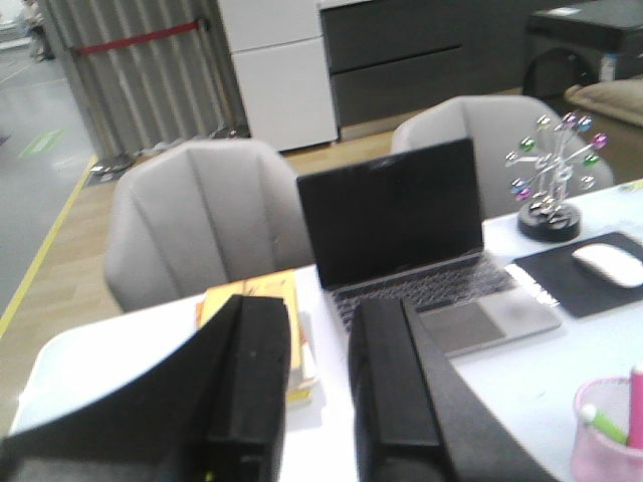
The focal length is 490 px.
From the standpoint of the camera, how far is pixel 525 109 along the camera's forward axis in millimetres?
1091

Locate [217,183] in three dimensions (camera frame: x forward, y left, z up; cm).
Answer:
(111.9, 23.8, 8.0)

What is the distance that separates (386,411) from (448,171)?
0.760m

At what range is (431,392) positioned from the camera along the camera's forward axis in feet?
0.265

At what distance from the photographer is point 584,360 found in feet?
2.109

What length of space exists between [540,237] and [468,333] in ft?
0.914

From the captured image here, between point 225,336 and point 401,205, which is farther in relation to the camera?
point 401,205

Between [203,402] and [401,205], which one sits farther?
[401,205]

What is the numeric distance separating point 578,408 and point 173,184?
0.883 meters

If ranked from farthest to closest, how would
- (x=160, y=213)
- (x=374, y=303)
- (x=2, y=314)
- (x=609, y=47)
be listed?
(x=2, y=314) > (x=609, y=47) > (x=160, y=213) > (x=374, y=303)

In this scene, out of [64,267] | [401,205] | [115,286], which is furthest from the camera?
[64,267]

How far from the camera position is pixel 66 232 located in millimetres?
2898

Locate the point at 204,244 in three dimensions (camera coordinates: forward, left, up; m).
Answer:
(1.133, 0.271, -0.060)

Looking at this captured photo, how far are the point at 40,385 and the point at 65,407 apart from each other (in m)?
0.080

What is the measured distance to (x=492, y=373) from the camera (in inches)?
25.49

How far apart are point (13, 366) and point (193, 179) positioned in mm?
1409

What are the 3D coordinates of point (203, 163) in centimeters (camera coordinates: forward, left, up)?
(111.8, 26.9, 12.6)

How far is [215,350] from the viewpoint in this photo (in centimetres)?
8.8

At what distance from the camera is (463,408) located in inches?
3.04

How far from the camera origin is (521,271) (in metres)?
0.811

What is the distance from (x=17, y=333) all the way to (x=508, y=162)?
2.145 metres

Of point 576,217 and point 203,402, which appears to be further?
point 576,217

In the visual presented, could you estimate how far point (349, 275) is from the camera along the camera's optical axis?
2.726ft
